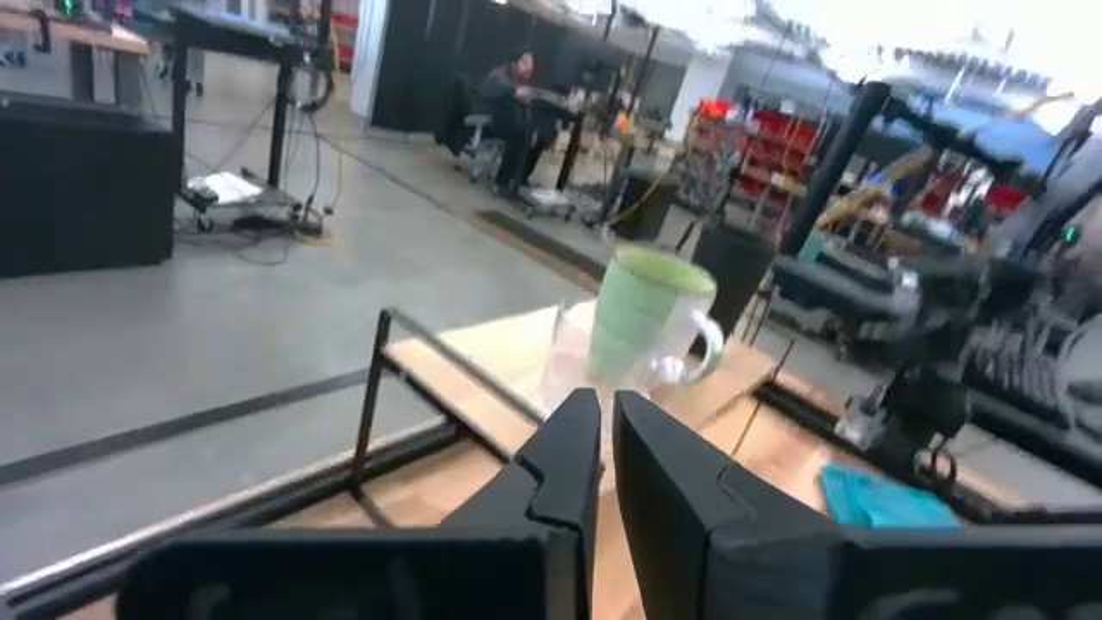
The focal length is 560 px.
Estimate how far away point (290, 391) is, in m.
1.89
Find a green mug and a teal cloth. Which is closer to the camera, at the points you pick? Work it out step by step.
Green mug: pixel (656, 295), depth ≈ 42.9 cm
Teal cloth: pixel (870, 502), depth ≈ 70.8 cm
Depths: 42.9 < 70.8
Closer: green mug
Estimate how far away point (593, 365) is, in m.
0.45
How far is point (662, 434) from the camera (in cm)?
8.3
